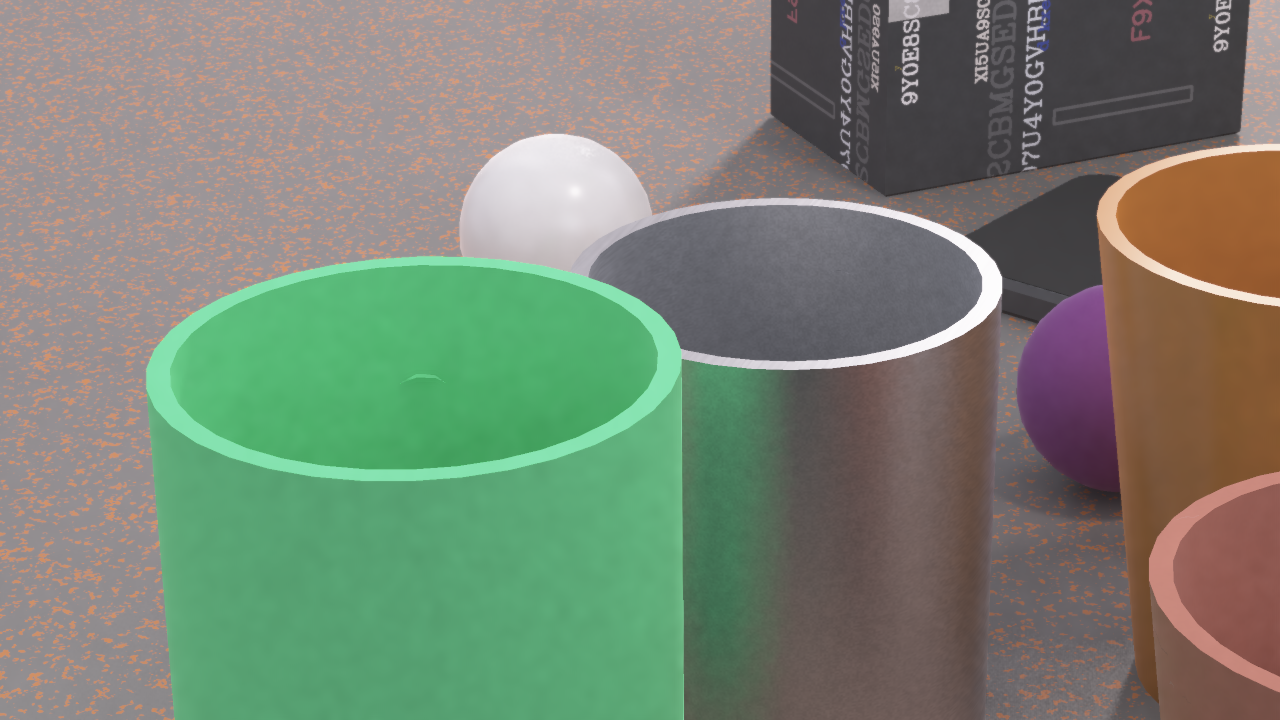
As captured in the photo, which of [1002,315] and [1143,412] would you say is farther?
[1002,315]

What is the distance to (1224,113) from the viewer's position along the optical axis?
0.763 m

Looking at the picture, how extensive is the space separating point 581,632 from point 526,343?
0.057m

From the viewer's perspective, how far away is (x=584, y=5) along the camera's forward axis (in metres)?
0.863

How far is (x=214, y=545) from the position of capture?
384mm

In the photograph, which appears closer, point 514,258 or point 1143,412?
point 1143,412

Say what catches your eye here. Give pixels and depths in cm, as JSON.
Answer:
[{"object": "mug", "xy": [428, 550], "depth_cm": 37.4}]

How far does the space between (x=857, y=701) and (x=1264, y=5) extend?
0.423 m

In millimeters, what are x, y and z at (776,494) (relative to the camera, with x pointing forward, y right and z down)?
(468, 20, 20)

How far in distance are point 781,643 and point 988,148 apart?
0.926ft

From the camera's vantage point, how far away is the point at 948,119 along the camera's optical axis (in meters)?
0.731

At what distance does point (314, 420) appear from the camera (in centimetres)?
43.4

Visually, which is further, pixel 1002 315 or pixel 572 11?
pixel 572 11

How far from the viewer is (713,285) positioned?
1.712 ft

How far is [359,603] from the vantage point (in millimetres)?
377

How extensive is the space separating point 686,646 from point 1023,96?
0.287 metres

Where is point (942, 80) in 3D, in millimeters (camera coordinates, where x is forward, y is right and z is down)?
(726, 70, -64)

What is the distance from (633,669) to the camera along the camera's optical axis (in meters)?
0.397
